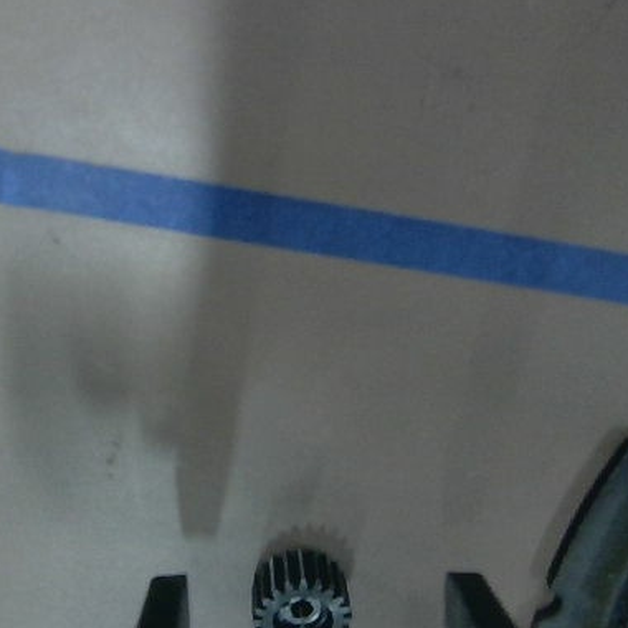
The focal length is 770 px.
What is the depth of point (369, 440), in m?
0.16
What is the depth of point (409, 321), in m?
0.15
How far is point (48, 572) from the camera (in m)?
0.17
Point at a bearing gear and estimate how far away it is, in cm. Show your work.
Location: (301, 597)
Opposite edges: (253, 602), (349, 602)
Apparent size = 349 - 253 = 96 px
Real size ≈ 2.1 cm
Distance = focal length × real size / apparent size = 770 × 2.1 / 96 = 16.8 cm
